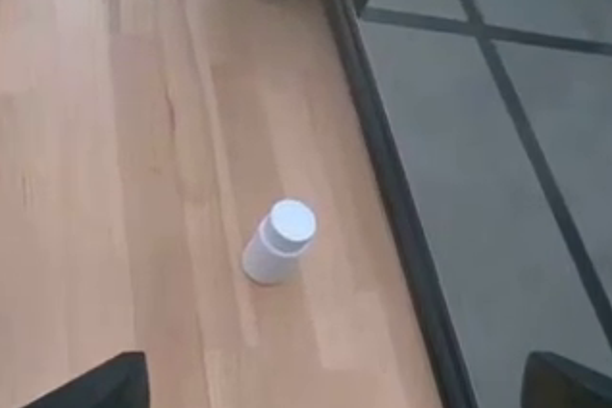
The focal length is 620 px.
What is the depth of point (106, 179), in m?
0.508
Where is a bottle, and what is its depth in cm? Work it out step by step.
Pixel: (281, 239)
Edges: (258, 229), (301, 255)
Size in pixels = √((301 - 258)² + (255 - 229)²) = 50 px
Physical size ≈ 3.8 cm
Depth = focal length × physical size / size in pixels = 620 × 3.8 / 50 = 47.1 cm
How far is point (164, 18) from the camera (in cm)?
60.9
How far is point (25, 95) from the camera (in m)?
0.519
